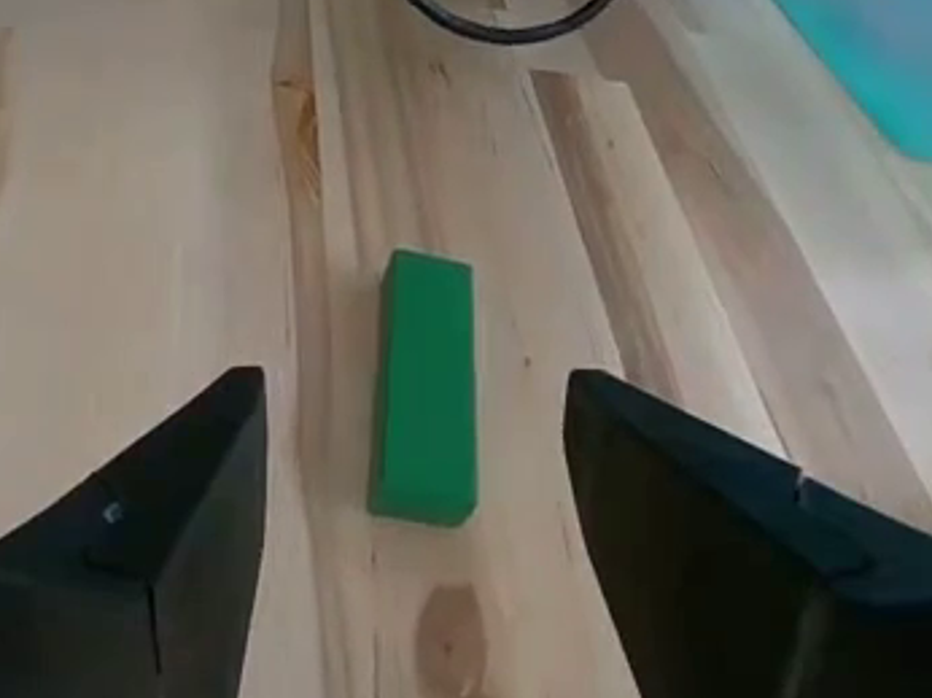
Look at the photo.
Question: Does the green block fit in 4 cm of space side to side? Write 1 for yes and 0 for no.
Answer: 1

